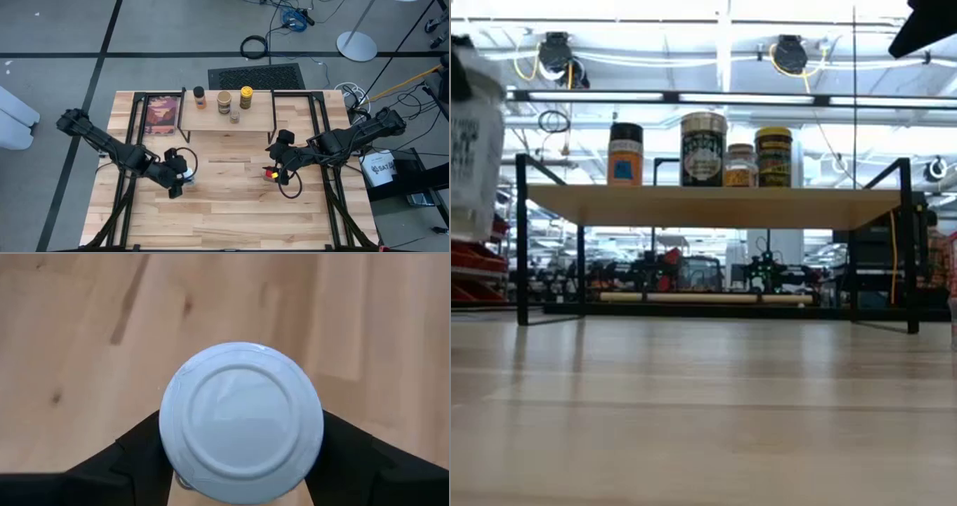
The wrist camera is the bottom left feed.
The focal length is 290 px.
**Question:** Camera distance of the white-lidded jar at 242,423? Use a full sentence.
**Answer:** The white-lidded jar at 242,423 has a depth from the camera of 7.6 centimeters.

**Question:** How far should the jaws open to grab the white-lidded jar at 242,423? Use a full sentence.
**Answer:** The true width of the white-lidded jar at 242,423 is 4.4 centimeters.

